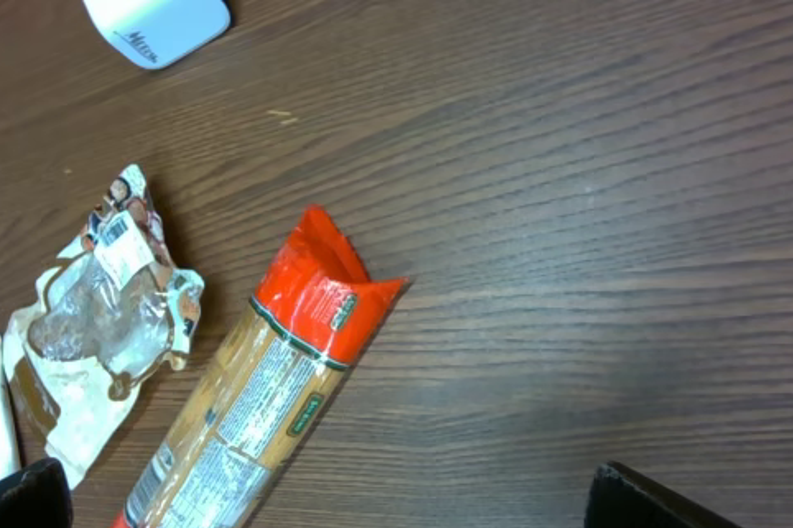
**Question:** I'm aiming for the packet at pixel (109, 321): left or right from here?
**Answer:** Left

**Question:** How far should I advance the hand so its fingertips are level with the packet at pixel (109, 321)?
**Answer:** 281 mm

